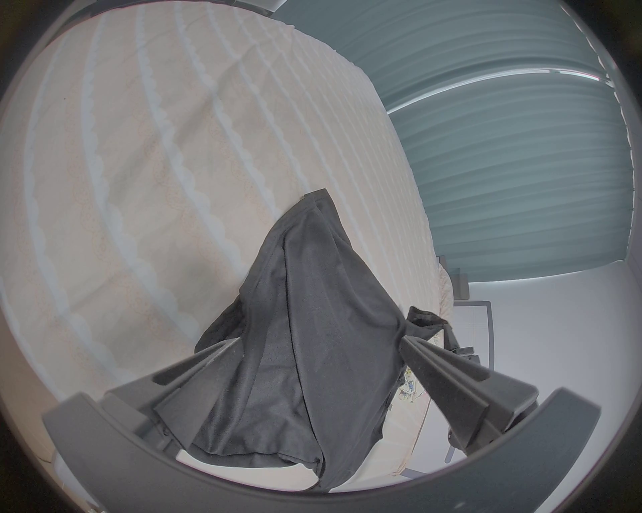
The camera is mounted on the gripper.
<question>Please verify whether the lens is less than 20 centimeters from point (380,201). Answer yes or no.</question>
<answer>no</answer>
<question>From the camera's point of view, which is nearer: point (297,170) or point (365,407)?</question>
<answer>point (297,170)</answer>
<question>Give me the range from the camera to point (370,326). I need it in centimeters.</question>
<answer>33 centimeters</answer>
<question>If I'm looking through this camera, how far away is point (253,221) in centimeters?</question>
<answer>19 centimeters</answer>
